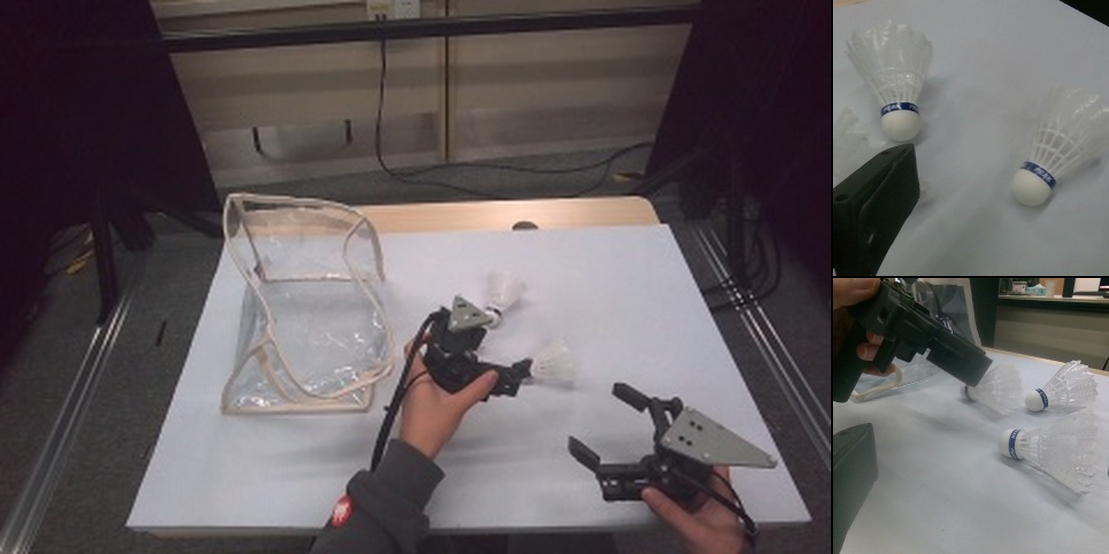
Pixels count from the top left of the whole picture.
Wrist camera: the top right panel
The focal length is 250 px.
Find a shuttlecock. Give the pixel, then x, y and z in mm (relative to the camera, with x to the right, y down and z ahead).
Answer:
(1070,143), at (64, 3, 155)

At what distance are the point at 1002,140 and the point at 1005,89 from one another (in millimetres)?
65

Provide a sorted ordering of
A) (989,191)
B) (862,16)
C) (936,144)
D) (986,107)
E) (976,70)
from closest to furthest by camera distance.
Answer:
1. (989,191)
2. (936,144)
3. (986,107)
4. (976,70)
5. (862,16)

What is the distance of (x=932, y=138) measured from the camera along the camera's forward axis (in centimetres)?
19.8

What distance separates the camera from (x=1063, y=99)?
0.535 feet

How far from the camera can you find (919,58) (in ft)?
0.648

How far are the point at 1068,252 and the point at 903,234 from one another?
0.331ft

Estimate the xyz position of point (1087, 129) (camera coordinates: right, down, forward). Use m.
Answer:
(0.076, -0.006, 0.154)

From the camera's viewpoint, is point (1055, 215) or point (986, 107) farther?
point (986, 107)

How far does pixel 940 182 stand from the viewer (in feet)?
0.574

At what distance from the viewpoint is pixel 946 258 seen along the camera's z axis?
5.73 inches

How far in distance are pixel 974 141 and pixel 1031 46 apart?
164 millimetres

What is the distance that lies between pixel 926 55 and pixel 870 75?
4.5 centimetres

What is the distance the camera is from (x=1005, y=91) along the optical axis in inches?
9.41

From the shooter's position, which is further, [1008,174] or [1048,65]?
[1048,65]

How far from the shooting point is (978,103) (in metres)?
0.226

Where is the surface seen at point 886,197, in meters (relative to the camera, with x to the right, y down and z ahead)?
(-0.024, 0.017, 0.074)

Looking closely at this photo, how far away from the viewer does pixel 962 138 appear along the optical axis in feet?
0.656
